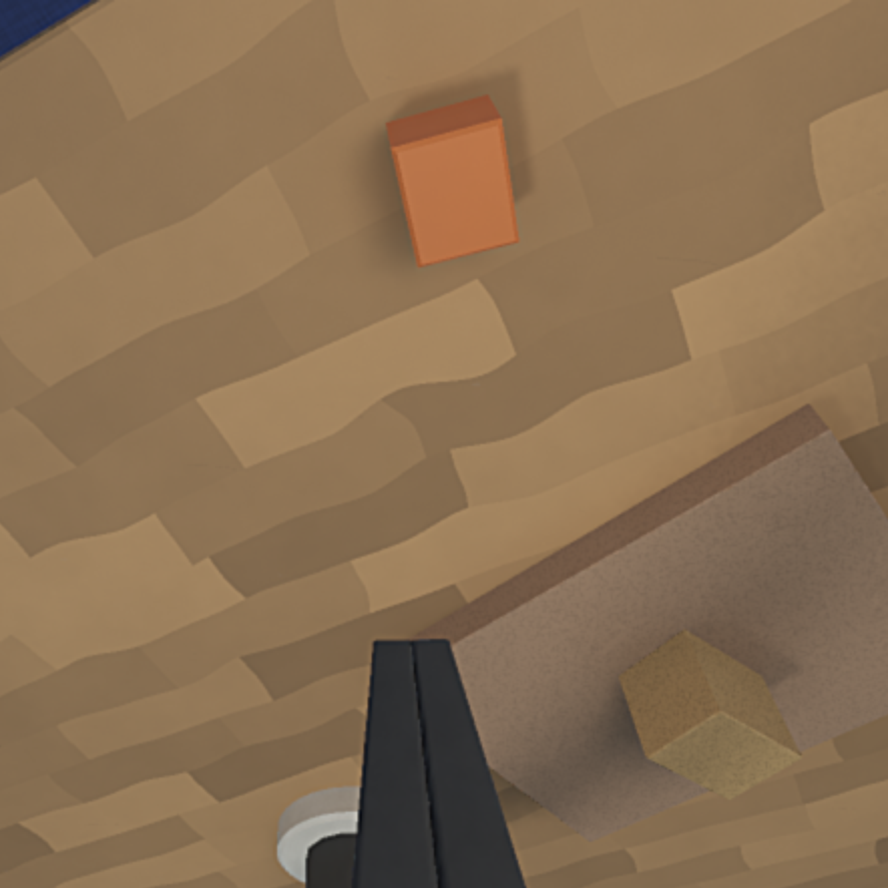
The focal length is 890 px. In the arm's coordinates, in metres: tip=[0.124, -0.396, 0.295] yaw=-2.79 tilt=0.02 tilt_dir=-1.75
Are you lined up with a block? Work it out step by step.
Block: at (455, 179)
Spot straight below the gripper: (354, 155)
Offset right in the image ~ 0.032 m
Offset up in the image ~ 0.002 m
Image right, in the arm's axes = (cos(yaw), sin(yaw)) = (cos(-2.79), sin(-2.79)) = (-0.939, -0.344)
Image up, in the arm's axes = (-sin(yaw), cos(yaw)) = (0.344, -0.939)
Move = offset right * image right + offset up * image up = 0.032 * (-0.939, -0.344) + 0.002 * (0.344, -0.939) = (-0.029, -0.013) m
New position = tip + move = (0.124, -0.396) + (-0.029, -0.013) = (0.095, -0.409) m
Length of the move = sqrt((-0.029)**2 + (-0.013)**2) = 0.032 m
Lined up (within 0.02 m)? 0.032 >= 0.02, so no
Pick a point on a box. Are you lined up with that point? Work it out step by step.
Box: at (724, 577)
Spot straight below the gripper: (354, 155)
Offset right in the image ~ 0.173 m
Offset up in the image ~ -0.186 m
Image right, in the arm's axes = (cos(yaw), sin(yaw)) = (cos(-2.79), sin(-2.79)) = (-0.939, -0.344)
Image up, in the arm's axes = (-sin(yaw), cos(yaw)) = (0.344, -0.939)
Move = offset right * image right + offset up * image up = 0.173 * (-0.939, -0.344) + (-0.186) * (0.344, -0.939) = (-0.226, 0.115) m
New position = tip + move = (0.124, -0.396) + (-0.226, 0.115) = (-0.102, -0.281) m
Length of the move = sqrt((-0.226)**2 + 0.115**2) = 0.254 m
Lined up (within 0.02 m)? 0.254 >= 0.02, so no
